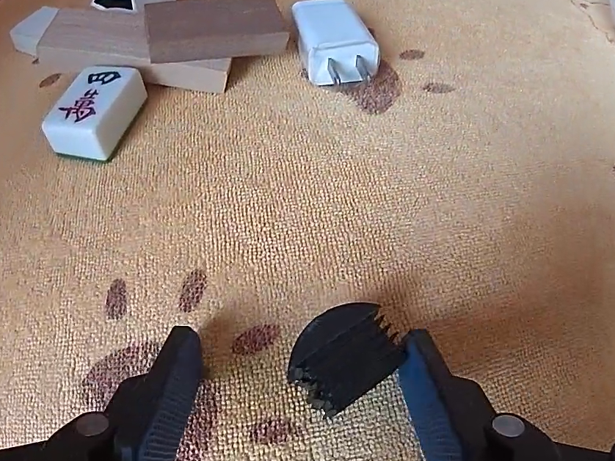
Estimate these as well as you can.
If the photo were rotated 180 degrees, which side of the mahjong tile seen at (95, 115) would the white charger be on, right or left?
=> left
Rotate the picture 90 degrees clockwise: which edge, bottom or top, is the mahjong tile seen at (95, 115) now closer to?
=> top
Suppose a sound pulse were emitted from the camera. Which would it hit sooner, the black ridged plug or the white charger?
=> the black ridged plug
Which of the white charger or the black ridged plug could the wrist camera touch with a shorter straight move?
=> the black ridged plug
